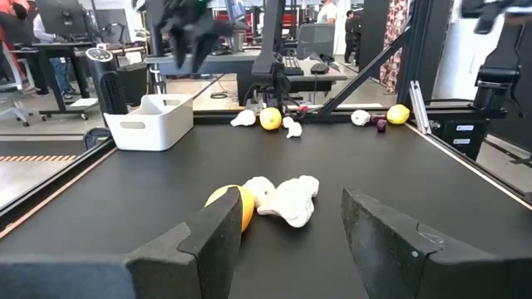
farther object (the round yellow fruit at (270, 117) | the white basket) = round yellow fruit
